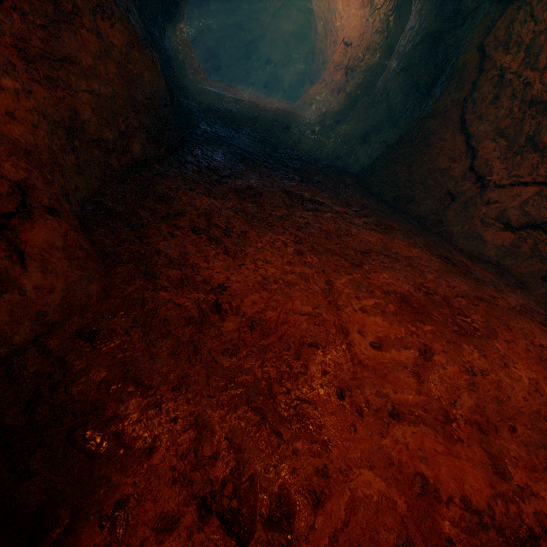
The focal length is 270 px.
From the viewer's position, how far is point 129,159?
2691mm

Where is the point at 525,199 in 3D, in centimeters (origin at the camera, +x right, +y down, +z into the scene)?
(323, -95, 351)

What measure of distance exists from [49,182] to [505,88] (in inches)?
218

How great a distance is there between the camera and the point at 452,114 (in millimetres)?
4445

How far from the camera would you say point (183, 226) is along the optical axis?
2.30 metres

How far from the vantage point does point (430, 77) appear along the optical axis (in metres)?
5.46

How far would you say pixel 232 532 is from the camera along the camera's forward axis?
98 centimetres

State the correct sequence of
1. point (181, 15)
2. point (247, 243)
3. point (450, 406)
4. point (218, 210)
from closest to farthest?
1. point (450, 406)
2. point (247, 243)
3. point (218, 210)
4. point (181, 15)

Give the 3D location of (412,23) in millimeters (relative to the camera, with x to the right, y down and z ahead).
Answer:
(3098, -5577, 6102)

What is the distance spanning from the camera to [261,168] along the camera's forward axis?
166 inches

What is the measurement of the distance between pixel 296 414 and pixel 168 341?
0.75 m

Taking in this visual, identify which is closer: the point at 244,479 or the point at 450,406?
the point at 244,479

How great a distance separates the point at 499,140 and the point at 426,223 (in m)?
1.45

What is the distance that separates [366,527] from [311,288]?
1.42 metres

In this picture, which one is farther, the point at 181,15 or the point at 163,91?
the point at 181,15

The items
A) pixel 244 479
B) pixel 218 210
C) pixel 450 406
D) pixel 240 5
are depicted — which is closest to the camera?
pixel 244 479

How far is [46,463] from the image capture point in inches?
37.9

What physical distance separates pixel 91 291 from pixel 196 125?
13.7 feet

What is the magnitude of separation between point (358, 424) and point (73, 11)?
349 centimetres

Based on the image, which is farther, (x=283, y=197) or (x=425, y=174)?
(x=425, y=174)

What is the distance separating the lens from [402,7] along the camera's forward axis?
22.1 ft

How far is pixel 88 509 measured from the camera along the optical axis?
90 cm

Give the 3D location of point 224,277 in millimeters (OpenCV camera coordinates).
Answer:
(-359, 28, 1998)
